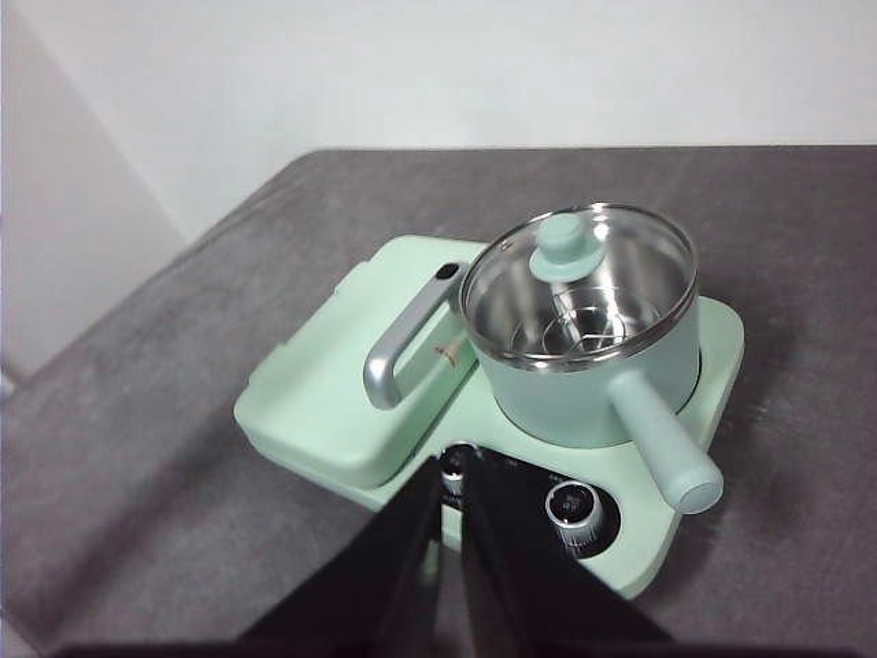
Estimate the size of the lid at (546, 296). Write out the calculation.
True size: about 15.1 cm
Opposite edges: (466, 320), (693, 253)
Apparent size = sqrt((693 - 466)^2 + (320 - 253)^2) = 237 px
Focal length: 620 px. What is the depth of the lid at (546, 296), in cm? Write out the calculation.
Depth = focal length * true size / apparent size = 620 * 15.1 / 237 = 39.5 cm
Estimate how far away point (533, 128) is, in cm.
85.4
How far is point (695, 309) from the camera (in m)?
0.384
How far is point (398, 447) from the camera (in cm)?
44.8
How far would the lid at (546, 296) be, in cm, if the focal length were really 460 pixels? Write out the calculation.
Depth = focal length * true size / apparent size = 460 * 15.1 / 237 = 29.3 cm
